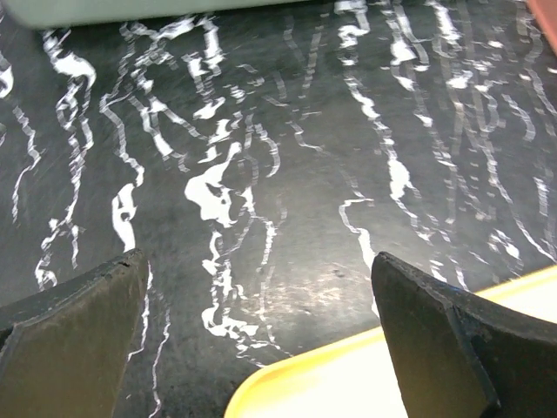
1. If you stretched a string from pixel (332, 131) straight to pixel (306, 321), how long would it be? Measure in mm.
128mm
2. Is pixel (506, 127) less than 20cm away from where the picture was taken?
No
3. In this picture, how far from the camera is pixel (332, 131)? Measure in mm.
262mm
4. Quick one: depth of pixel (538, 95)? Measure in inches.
11.5in
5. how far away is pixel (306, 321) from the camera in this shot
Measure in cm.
21.4cm
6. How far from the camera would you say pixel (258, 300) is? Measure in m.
0.216m
